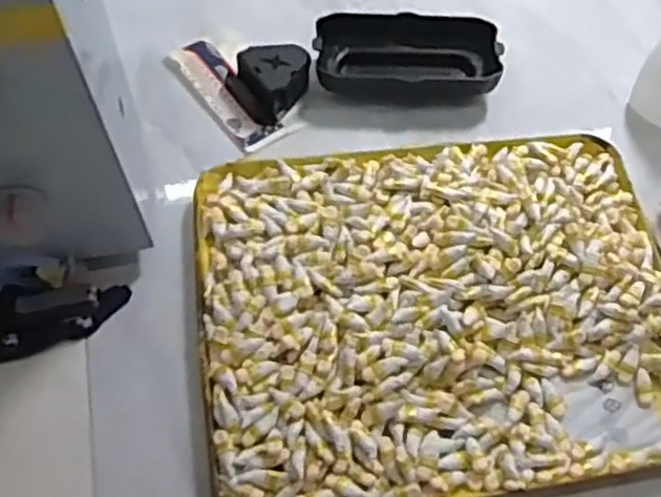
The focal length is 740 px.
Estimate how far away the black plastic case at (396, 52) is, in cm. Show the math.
Edges: (315, 59), (502, 59)
Real size ≈ 11.6 cm
Size in pixels = 502 - 315 = 187 px
Distance = focal length · real size / size in pixels = 740 · 11.6 / 187 = 45.9 cm
